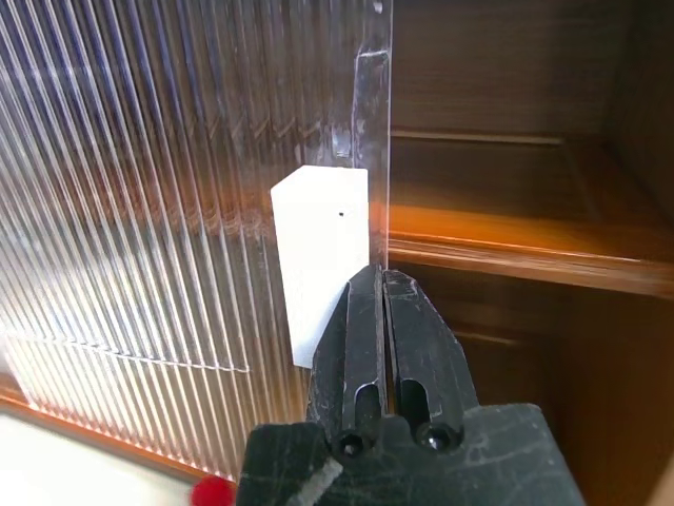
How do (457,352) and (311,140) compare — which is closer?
(457,352)

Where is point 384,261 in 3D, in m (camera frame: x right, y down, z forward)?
(0.015, 0.003, 0.118)

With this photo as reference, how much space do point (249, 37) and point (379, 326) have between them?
0.089 m

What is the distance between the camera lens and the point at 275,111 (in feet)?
0.393

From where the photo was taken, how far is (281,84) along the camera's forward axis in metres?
0.117

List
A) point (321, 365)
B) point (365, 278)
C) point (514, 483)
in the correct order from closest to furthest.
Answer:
point (514, 483) < point (321, 365) < point (365, 278)

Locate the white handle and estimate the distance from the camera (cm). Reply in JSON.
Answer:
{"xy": [325, 263], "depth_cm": 11.1}

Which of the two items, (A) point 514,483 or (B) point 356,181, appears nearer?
(A) point 514,483

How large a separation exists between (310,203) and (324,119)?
2.5 centimetres

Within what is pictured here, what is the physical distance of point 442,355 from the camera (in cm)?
7.8

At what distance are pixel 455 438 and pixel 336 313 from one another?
3.8cm

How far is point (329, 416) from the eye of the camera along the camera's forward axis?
0.069m

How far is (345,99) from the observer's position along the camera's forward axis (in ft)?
0.362

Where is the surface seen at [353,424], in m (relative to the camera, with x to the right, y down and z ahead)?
(0.004, 0.028, 0.068)

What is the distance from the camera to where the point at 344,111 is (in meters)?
0.111

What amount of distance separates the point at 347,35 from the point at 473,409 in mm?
92

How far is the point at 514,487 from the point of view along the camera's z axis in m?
0.055

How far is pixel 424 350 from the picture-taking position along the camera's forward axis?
0.079 m
